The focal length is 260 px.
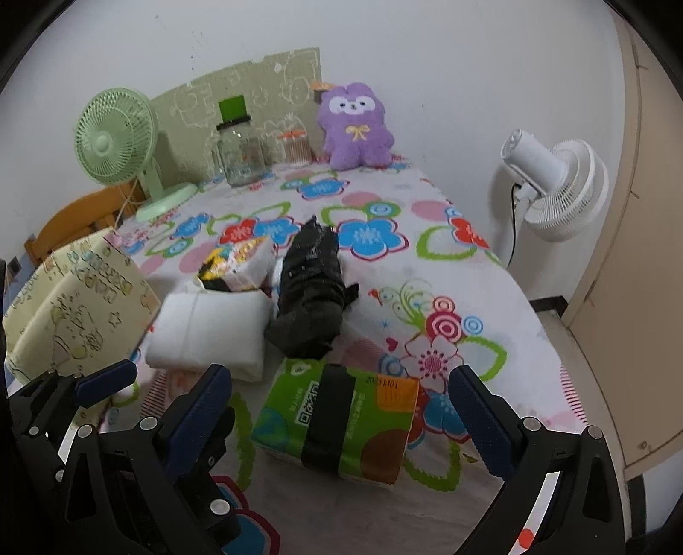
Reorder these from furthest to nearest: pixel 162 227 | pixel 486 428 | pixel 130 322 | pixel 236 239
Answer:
pixel 162 227 → pixel 236 239 → pixel 130 322 → pixel 486 428

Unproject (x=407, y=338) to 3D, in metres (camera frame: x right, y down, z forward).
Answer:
(0.045, 0.030, 0.168)

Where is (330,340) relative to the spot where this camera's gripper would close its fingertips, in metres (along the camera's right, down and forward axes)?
(-0.006, -0.010, 0.014)

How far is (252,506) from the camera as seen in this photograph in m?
0.097

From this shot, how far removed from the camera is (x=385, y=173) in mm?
421

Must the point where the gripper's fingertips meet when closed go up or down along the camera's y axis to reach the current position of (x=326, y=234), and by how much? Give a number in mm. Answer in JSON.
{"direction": "up", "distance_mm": 78}

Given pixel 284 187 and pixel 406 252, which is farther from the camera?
pixel 284 187

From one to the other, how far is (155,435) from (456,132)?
2.384ft

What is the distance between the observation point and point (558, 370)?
0.127m

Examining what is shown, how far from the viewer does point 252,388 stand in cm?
15.2

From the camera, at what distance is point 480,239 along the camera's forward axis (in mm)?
246

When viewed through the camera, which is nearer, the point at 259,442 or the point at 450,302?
the point at 259,442

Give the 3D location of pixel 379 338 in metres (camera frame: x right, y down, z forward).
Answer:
(0.027, 0.030, 0.171)

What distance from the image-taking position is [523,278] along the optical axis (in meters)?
0.851

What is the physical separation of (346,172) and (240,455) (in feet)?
1.476

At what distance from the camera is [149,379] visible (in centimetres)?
16.0

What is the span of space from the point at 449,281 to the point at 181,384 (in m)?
0.216

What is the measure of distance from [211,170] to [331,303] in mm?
617

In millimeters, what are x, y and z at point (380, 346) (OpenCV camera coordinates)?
(27, 35, 166)

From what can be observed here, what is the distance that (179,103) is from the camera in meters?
0.428

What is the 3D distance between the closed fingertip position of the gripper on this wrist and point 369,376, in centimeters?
1.6

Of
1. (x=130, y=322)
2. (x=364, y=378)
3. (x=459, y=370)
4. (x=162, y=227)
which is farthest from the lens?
(x=162, y=227)

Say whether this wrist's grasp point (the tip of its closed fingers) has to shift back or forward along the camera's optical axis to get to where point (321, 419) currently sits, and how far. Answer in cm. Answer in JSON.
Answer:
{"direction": "back", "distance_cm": 1.9}

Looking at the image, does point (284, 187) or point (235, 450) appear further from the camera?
point (284, 187)

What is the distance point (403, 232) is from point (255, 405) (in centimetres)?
21.4

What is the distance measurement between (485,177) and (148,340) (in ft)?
2.596

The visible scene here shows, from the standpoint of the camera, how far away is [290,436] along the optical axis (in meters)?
0.106
